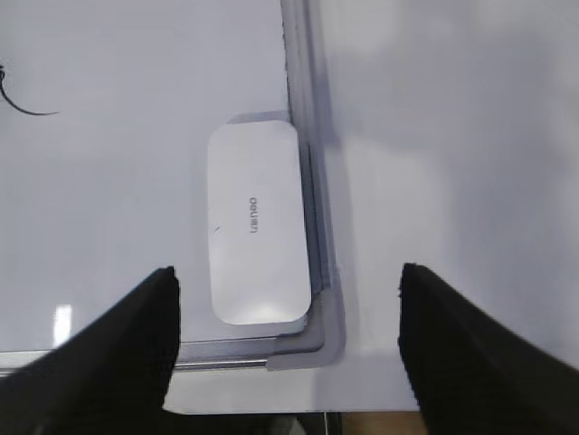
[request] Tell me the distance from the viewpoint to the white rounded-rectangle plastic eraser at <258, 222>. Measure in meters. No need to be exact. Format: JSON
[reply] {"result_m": 0.28}
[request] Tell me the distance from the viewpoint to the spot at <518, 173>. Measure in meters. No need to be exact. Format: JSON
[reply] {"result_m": 0.31}
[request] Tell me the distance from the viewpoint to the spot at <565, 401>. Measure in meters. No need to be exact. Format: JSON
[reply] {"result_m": 0.06}
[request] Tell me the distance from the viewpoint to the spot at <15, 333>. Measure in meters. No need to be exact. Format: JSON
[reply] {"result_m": 0.31}
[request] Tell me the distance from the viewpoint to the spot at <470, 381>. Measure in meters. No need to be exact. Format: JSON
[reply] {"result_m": 0.08}
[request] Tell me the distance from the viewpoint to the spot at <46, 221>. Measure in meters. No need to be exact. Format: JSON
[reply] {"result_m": 0.33}
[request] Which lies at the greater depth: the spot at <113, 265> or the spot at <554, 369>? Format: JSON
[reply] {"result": "spot at <113, 265>"}
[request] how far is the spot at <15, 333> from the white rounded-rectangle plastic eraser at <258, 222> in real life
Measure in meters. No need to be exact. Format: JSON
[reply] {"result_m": 0.19}
